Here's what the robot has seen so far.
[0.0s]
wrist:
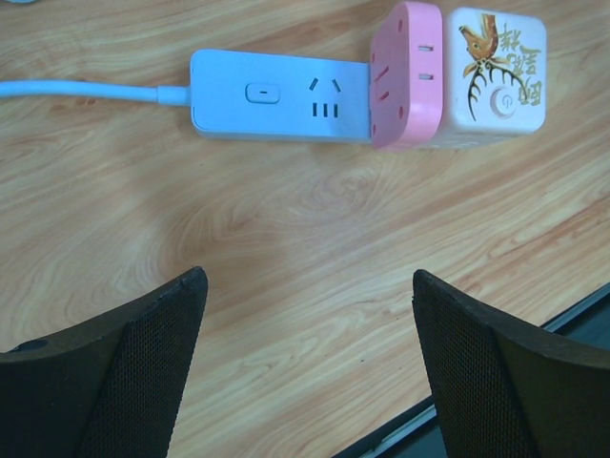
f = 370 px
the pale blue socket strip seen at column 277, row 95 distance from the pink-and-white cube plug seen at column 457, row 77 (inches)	4
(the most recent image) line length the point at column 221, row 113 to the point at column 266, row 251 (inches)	3
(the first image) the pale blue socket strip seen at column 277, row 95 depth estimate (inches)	8
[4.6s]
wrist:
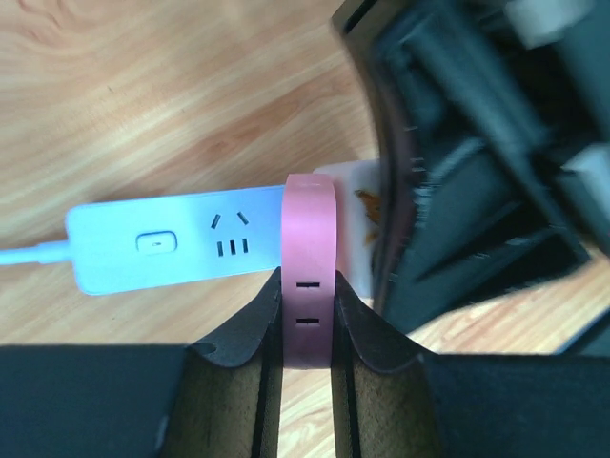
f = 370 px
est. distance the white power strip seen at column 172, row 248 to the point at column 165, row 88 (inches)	3
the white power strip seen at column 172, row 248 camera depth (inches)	7
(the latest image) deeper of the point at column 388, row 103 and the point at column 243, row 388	point at column 388, row 103
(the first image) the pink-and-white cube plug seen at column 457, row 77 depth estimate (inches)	7
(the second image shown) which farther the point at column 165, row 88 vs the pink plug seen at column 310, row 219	point at column 165, row 88
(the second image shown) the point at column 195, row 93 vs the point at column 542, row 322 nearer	point at column 195, row 93
